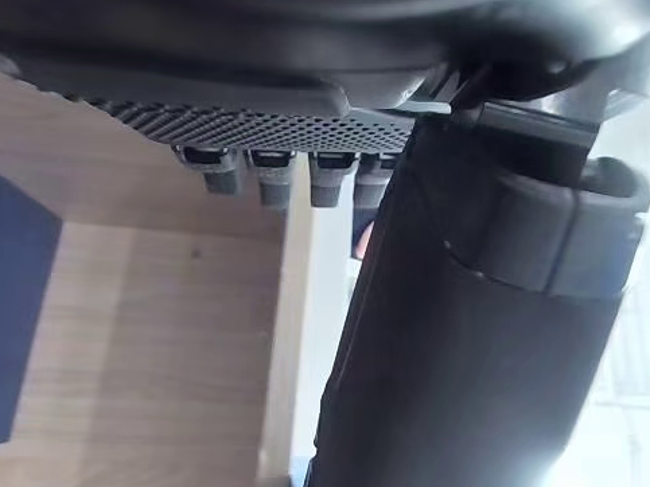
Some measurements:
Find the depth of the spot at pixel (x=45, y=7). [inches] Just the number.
1.8

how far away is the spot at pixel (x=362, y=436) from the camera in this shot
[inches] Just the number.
2.2

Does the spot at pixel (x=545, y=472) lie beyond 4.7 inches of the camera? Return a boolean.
False

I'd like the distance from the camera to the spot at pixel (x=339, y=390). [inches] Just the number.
2.4

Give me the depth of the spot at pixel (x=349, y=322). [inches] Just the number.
2.4

